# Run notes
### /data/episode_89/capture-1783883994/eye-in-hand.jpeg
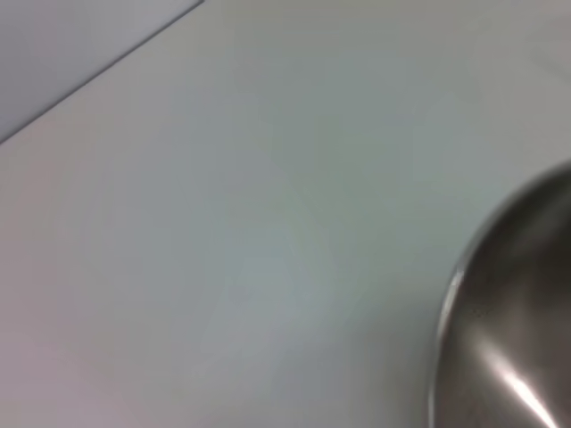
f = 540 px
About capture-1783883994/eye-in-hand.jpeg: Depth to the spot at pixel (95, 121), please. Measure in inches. The camera sees the spot at pixel (95, 121) at a depth of 13.4 in.
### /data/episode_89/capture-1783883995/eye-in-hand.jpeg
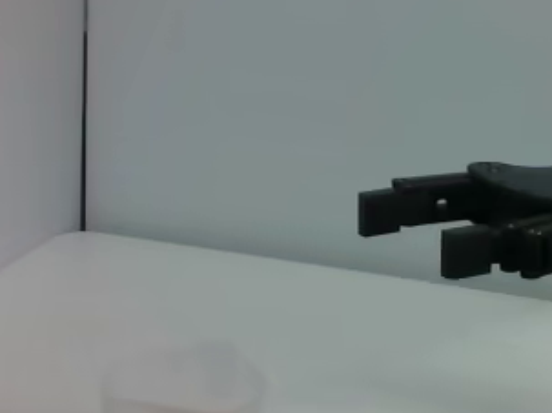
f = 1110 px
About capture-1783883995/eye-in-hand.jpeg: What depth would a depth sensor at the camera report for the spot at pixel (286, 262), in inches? The spot at pixel (286, 262) appears at a camera distance of 34.3 in.
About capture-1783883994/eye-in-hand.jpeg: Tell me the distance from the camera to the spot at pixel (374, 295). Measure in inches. The camera sees the spot at pixel (374, 295) at a depth of 11.3 in.
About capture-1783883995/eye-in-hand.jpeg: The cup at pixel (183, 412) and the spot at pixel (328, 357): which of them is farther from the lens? Of the cup at pixel (183, 412) and the spot at pixel (328, 357), the one sitting further away is the spot at pixel (328, 357).
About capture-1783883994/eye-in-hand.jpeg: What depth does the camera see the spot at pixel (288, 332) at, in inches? Along the camera's viewing axis, the spot at pixel (288, 332) is 11.0 in out.
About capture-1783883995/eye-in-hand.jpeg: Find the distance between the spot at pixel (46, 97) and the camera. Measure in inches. The range from the camera to the spot at pixel (46, 97) is 33.3 in.
